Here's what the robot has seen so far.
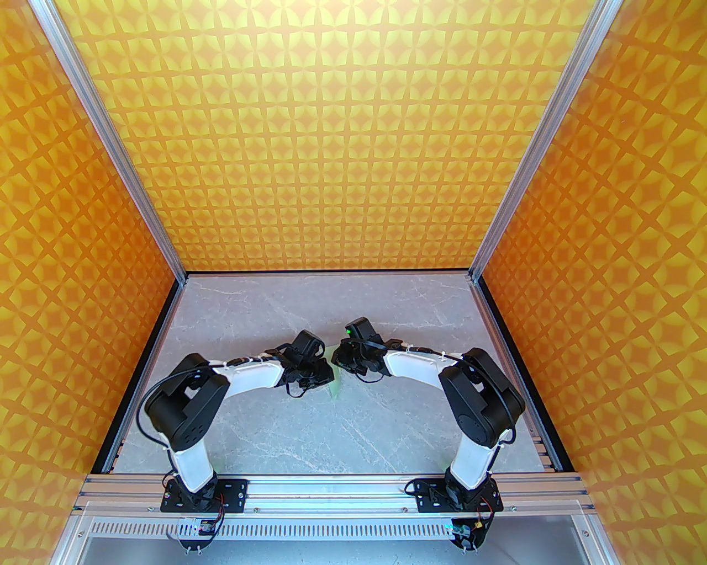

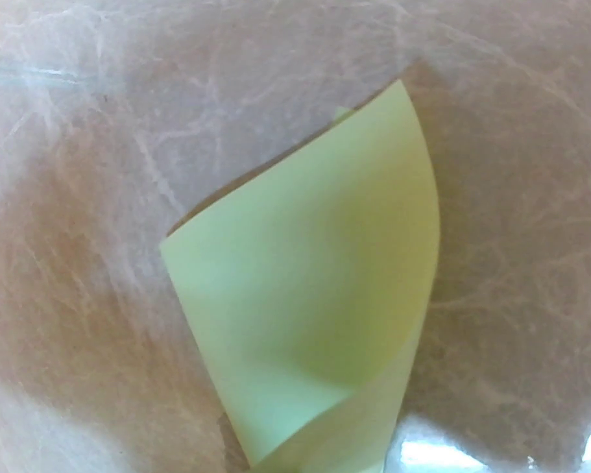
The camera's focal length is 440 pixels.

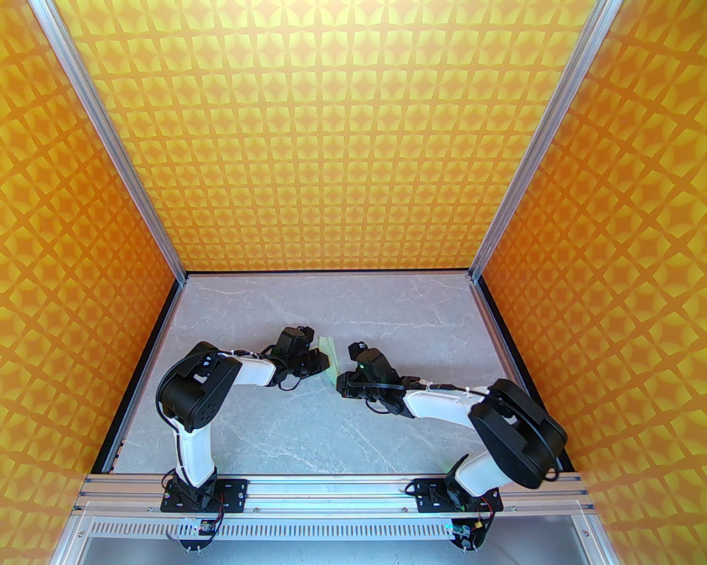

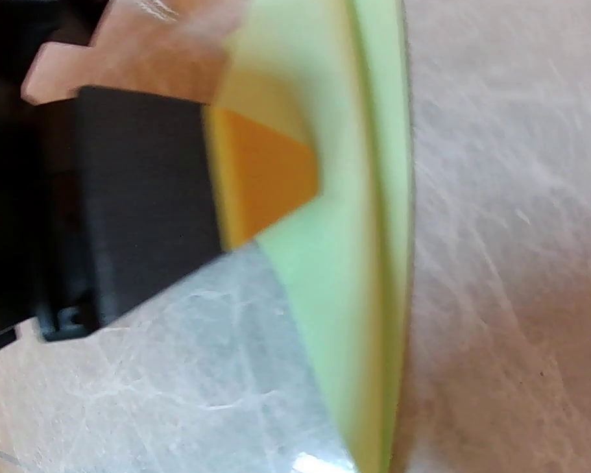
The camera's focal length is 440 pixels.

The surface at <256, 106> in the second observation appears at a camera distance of 12 cm.
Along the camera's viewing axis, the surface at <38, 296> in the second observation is 21 cm out.
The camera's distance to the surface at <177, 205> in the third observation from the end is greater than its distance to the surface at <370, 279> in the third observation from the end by 4 cm.
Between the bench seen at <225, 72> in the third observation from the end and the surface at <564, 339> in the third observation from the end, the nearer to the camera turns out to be the surface at <564, 339> in the third observation from the end.
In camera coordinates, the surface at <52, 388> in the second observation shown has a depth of 21 cm.
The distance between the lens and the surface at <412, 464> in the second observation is 10 cm.
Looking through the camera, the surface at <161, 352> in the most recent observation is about 17 cm away.
